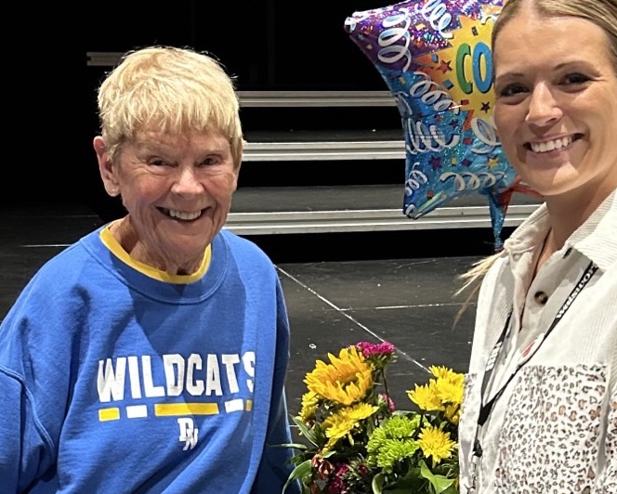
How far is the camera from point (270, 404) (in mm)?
1806

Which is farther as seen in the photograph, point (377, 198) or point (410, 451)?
point (377, 198)

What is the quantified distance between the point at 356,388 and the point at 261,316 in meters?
0.40

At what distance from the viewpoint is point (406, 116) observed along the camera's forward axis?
3.01 m

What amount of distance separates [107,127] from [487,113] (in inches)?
63.4

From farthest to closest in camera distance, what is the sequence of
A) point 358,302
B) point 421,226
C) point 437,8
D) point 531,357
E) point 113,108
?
point 421,226, point 358,302, point 437,8, point 113,108, point 531,357

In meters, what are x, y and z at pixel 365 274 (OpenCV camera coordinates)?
(0.26, 0.12, 5.34)

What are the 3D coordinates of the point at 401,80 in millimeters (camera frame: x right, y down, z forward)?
(230, -411, 2911)

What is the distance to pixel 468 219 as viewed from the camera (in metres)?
5.74

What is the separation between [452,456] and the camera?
6.28 feet

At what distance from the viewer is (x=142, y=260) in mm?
1550

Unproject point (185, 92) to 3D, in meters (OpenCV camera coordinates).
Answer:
(-0.15, -0.19, 1.46)

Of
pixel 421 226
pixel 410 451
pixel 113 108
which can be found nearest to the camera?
pixel 113 108

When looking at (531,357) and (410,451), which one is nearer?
(531,357)

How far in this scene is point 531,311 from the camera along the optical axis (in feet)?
3.86

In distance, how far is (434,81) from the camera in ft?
9.48

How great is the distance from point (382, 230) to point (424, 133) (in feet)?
8.82

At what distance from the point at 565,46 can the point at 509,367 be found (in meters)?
0.32

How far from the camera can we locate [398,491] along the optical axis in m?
1.92

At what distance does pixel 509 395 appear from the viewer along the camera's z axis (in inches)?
44.7

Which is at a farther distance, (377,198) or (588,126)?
(377,198)

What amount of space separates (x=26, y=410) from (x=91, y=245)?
23cm

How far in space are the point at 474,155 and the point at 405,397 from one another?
83cm
